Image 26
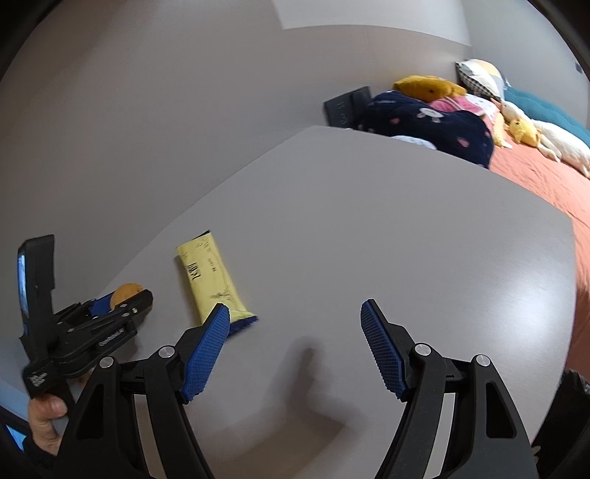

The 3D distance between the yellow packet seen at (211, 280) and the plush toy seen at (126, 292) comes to 0.113 m.
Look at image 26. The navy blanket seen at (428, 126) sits 0.325 m from the camera.
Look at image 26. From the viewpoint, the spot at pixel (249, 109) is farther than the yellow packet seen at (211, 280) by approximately 0.130 m.
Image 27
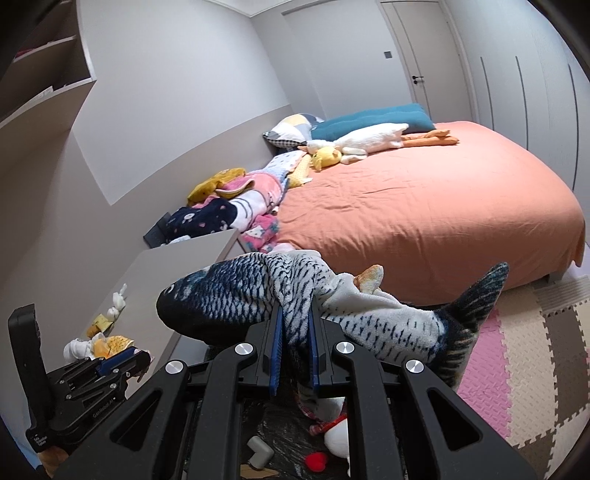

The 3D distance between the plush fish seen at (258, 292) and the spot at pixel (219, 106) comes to 1.558 m.
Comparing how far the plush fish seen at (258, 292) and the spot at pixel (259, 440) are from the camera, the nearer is the plush fish seen at (258, 292).
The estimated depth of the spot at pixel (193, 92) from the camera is 1.008 m.
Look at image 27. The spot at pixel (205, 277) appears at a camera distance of 0.141 m.
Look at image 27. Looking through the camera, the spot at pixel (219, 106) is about 1.244 m away.
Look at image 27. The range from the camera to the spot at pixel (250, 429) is 0.375 m.
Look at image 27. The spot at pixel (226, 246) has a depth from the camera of 0.495 m.
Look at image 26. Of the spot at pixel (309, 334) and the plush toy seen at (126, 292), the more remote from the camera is the plush toy seen at (126, 292).
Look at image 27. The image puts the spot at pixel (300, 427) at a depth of 0.378 m.
